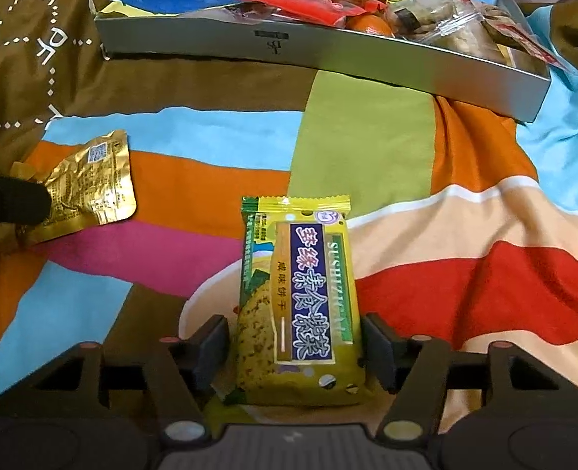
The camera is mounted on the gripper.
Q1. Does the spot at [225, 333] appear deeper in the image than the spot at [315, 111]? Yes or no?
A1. No.

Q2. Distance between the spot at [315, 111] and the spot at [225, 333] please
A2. 13.9 centimeters.

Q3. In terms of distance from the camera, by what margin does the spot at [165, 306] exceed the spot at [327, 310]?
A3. 2.9 centimeters.

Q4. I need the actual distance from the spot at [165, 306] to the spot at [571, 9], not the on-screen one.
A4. 38.3 centimeters.

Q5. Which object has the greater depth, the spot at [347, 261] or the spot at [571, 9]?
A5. The spot at [571, 9].

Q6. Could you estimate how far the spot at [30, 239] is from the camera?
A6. 18.7 centimeters.

